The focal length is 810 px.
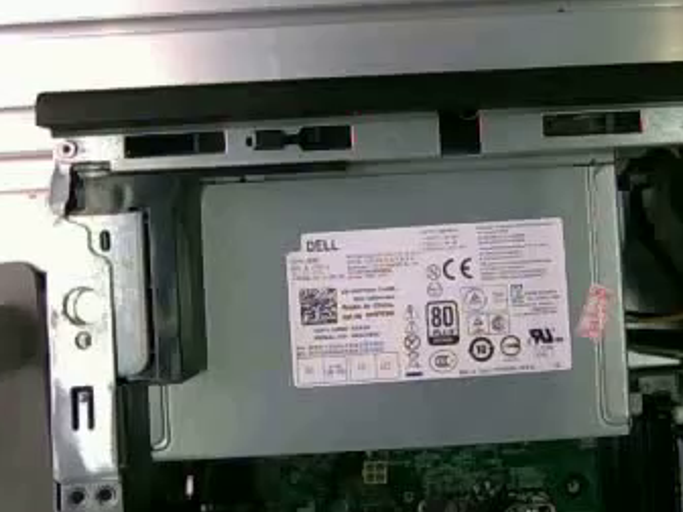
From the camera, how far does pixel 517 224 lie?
22.1 centimetres

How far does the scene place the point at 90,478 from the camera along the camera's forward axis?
0.710 ft

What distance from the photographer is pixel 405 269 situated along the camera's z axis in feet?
0.734

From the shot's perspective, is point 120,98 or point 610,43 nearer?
point 120,98

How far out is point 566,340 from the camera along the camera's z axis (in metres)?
0.221

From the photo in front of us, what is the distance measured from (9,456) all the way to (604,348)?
288 millimetres

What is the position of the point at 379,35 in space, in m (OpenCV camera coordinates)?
(0.018, -0.105, 0.379)

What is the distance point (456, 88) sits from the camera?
0.689 ft

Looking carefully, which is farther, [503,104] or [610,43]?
[610,43]

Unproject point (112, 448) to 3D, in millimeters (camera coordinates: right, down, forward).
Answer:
(-59, 50, 216)

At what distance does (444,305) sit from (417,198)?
0.101 ft

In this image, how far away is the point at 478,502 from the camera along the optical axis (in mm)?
364

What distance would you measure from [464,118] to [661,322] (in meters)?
0.196

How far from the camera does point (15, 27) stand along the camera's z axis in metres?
0.390

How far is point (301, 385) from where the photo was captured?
22.6cm

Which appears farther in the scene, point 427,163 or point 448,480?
point 448,480

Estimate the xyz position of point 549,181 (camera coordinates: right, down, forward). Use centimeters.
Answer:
(5.8, -2.1, 22.0)

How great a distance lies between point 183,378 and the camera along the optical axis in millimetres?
222

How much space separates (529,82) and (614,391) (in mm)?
89

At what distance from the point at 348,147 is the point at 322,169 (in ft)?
0.038

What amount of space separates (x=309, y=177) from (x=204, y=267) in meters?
0.038
